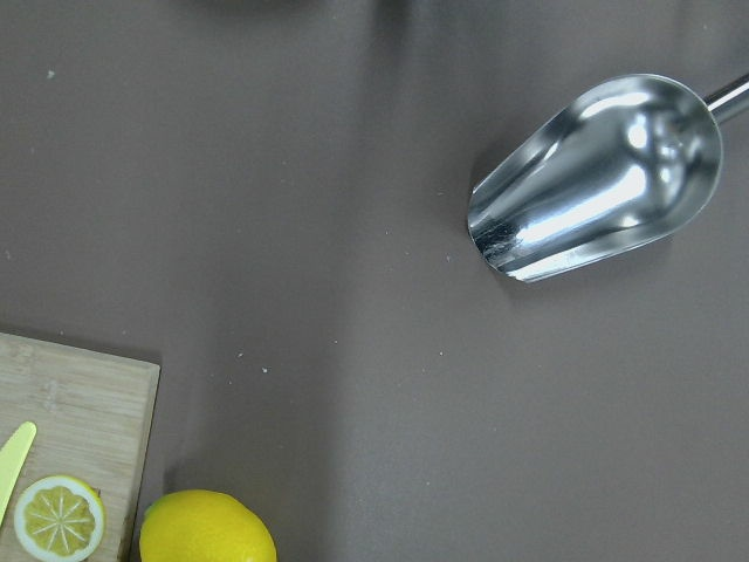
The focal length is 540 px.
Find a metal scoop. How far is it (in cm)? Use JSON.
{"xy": [620, 170], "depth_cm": 32.5}
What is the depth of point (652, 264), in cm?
35.6
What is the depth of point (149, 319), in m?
0.37
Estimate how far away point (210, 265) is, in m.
0.37
